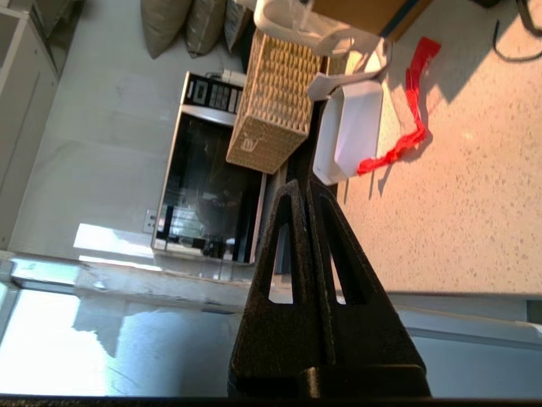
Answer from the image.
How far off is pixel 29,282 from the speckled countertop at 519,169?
35.3 centimeters
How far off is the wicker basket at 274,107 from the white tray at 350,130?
27.7 centimeters
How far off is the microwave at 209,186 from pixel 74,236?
56.8 centimeters
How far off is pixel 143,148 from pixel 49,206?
36.4 centimeters
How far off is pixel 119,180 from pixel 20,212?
32.2 centimeters
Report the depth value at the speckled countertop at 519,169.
30.6 centimeters
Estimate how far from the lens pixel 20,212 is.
119.5 centimeters
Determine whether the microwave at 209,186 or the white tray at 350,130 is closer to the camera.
the white tray
